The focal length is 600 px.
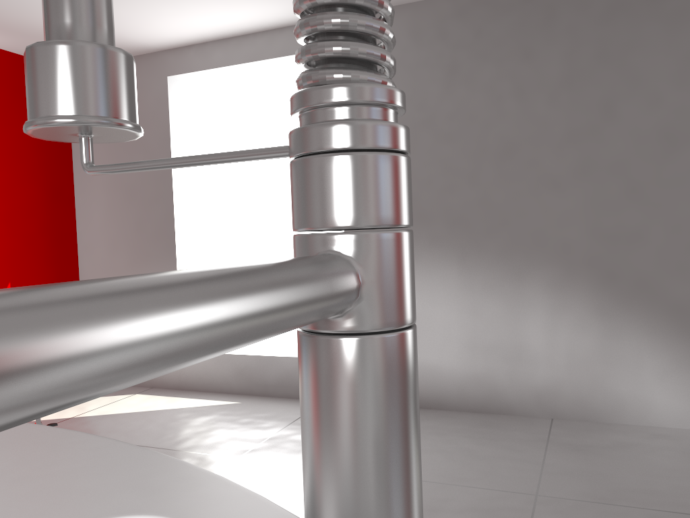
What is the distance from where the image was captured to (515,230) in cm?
361

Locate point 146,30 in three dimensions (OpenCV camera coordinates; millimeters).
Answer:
(-1356, -1563, 4084)

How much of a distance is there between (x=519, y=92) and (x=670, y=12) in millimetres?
860

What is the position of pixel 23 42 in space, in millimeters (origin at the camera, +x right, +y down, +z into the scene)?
(-2285, -1534, 4245)

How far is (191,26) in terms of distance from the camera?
13.3ft

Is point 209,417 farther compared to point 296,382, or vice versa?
point 296,382

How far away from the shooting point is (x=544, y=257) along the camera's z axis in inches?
140

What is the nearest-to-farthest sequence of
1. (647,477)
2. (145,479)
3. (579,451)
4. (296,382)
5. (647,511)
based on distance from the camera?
(145,479) < (647,511) < (647,477) < (579,451) < (296,382)

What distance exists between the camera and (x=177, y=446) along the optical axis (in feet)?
11.0

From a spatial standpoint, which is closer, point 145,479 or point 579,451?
point 145,479

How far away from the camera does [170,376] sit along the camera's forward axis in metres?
4.66

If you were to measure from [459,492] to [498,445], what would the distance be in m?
0.63

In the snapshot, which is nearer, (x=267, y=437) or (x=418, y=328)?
(x=267, y=437)

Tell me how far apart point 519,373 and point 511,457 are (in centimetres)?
75

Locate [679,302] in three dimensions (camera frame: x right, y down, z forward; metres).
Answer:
(1.85, 0.24, 3.30)

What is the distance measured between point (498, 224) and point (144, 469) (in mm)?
3204

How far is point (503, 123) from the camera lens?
3605 millimetres

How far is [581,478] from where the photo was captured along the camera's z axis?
2718 millimetres

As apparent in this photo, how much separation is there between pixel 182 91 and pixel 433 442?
3242mm

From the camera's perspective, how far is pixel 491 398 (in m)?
3.72

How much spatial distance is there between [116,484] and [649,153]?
3.39 meters

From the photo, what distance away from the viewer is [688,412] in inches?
130

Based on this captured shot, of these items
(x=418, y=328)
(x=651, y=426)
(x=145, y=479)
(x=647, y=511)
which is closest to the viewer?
(x=145, y=479)
